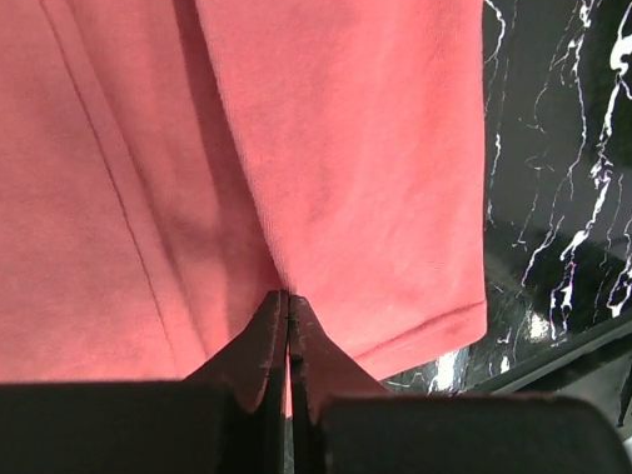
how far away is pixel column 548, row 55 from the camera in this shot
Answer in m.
Maybe 0.213 metres.
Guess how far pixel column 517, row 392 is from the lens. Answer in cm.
It's roughly 32.0 centimetres from the lens.
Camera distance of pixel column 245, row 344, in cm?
Depth: 10.1 centimetres.
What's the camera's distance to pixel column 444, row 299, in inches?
Roughly 9.1 inches.
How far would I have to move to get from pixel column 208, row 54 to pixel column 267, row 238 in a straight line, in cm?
Around 6.3 centimetres, point to point.
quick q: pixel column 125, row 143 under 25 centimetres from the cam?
Yes
